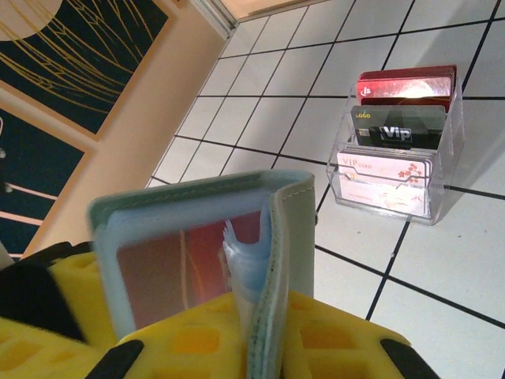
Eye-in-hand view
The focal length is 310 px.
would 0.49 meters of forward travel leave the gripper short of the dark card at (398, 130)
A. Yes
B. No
B
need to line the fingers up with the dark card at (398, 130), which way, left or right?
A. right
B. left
A
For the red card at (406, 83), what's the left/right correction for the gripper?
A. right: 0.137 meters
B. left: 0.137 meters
A
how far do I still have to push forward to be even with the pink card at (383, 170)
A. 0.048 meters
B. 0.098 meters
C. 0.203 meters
C
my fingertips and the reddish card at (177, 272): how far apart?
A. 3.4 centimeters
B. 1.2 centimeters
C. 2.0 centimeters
A
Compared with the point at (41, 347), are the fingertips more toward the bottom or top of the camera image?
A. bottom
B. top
B
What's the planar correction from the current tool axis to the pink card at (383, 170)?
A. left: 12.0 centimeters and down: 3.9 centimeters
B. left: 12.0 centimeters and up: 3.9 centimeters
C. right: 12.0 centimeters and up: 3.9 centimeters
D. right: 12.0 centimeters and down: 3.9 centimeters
D
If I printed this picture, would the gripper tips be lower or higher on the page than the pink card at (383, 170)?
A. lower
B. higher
A
